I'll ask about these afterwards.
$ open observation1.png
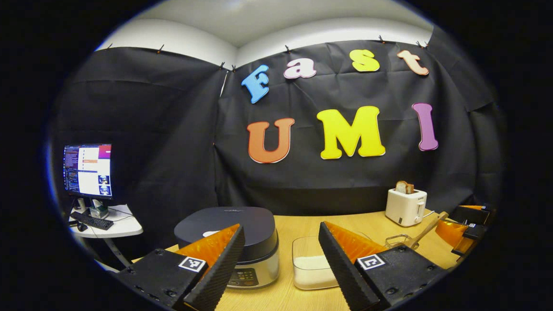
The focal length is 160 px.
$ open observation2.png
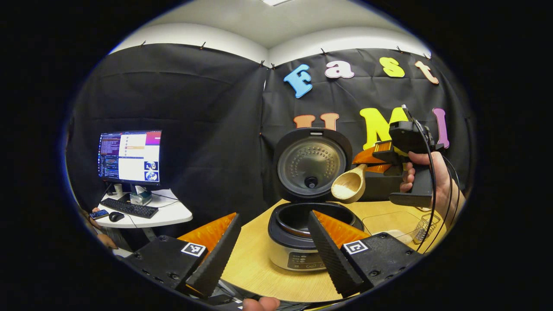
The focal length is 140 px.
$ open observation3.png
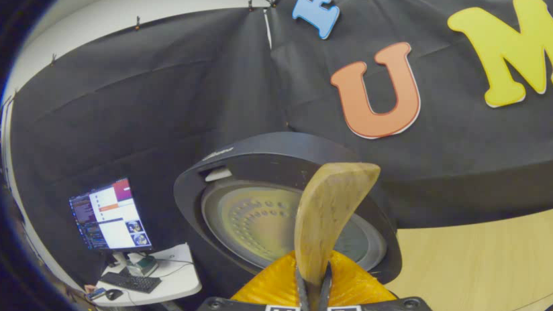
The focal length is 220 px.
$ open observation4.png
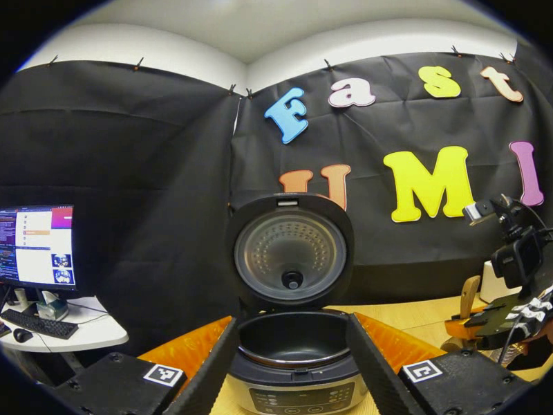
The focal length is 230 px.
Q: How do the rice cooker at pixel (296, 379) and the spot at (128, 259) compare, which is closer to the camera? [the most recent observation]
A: the rice cooker at pixel (296, 379)
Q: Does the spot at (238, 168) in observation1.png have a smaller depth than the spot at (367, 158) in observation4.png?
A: no
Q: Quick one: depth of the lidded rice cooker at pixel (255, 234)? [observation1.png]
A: 22.1 cm
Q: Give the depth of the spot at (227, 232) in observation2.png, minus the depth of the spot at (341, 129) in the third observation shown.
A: -69.6 cm
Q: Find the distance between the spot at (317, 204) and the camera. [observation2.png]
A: 37.0 cm
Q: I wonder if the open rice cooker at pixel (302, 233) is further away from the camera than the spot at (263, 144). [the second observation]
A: no
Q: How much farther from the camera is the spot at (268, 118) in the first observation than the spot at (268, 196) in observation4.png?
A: 59.8 cm
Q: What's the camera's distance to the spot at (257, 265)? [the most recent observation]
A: 37.6 cm
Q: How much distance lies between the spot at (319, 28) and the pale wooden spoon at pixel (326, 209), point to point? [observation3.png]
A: 96.7 cm
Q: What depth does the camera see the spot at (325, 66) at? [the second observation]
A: 78.7 cm
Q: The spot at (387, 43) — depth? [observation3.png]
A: 56.2 cm
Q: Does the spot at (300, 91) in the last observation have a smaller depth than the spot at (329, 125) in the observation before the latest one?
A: no
